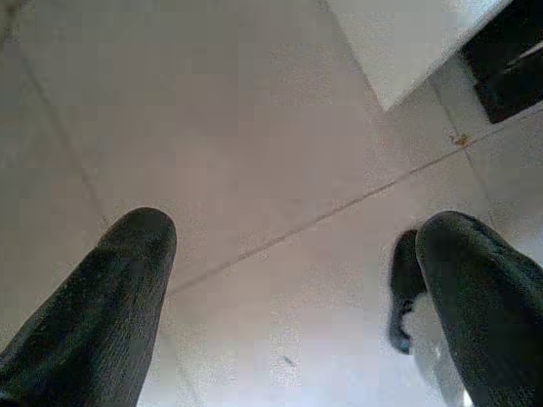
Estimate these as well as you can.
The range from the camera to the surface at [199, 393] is 62 cm.
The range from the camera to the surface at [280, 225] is 61 cm.
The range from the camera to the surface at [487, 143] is 58 cm.
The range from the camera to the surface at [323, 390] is 61 cm.
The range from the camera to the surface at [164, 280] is 9 cm.
